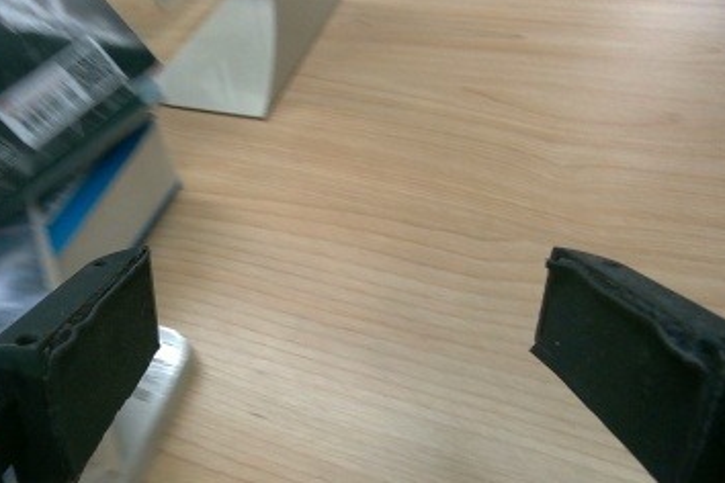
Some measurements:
Measured end to end, the white barcode label at (64, 89) is approximately 4.2 cm.
The white barcode label at (64, 89) is at a depth of 15.4 cm.
The breadth of the white barcode label at (64, 89) is about 2.1 cm.
